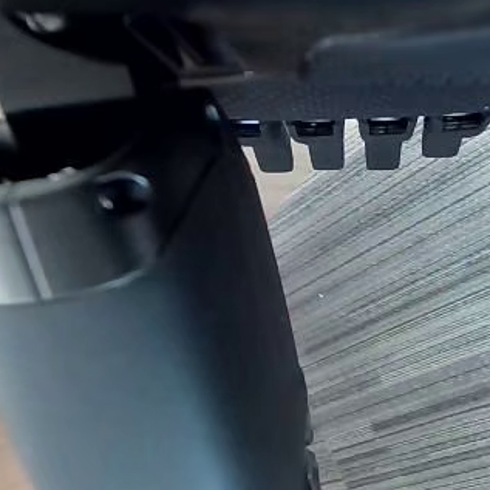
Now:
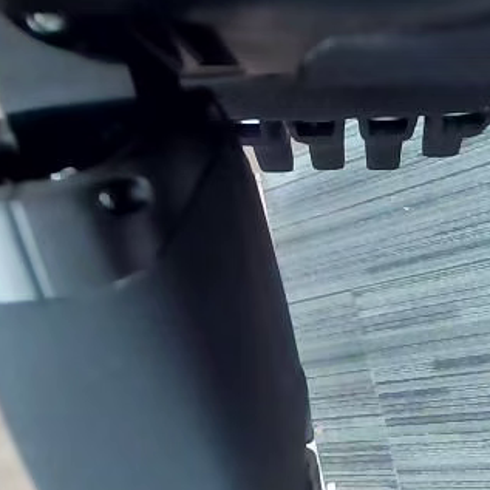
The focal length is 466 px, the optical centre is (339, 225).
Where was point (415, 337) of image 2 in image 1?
[353, 406]
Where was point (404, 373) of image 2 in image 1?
[352, 439]
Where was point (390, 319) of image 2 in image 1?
[331, 392]
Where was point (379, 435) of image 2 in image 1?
out of view
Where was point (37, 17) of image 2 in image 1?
on the gripper
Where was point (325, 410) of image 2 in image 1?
hidden
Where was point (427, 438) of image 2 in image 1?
out of view
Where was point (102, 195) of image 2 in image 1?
on the gripper
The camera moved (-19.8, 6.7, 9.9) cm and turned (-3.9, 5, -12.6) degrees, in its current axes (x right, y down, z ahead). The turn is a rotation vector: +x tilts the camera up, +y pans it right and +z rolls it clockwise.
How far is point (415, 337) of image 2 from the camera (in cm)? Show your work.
In image 1: (353, 406)
Lens distortion: small
With the camera's turn undone = (353, 406) rotated by (3.9, -5, 12.6) degrees = (277, 366)
Shift in x = 277 - 415 = -138 px
Pixels from centre = 277 - 339 = -62 px
Depth = (focal length · move right - pixels from centre · move ahead) / shift = (466 · (-19.8) - (-62) · 9.9) / (-138) = (-9226.8 - (-613.8)) / (-138) = -8613 / (-138) = 62.4 cm
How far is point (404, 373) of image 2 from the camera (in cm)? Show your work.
In image 1: (352, 439)
Lens distortion: small
With the camera's turn undone = (352, 439) rotated by (3.9, -5, 12.6) degrees = (269, 396)
Shift in x = 269 - 404 = -135 px
Pixels from centre = 269 - 339 = -70 px
Depth = (focal length · move right - pixels from centre · move ahead) / shift = (466 · (-19.8) - (-70) · 9.9) / (-135) = (-9226.8 - (-693)) / (-135) = -8533.8 / (-135) = 63.2 cm
